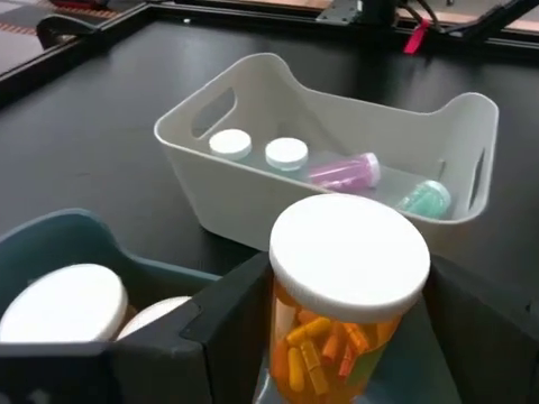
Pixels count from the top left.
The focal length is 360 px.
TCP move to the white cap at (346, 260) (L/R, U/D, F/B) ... Left 3 millimeters, then up 11 millimeters, then back 15 millimeters
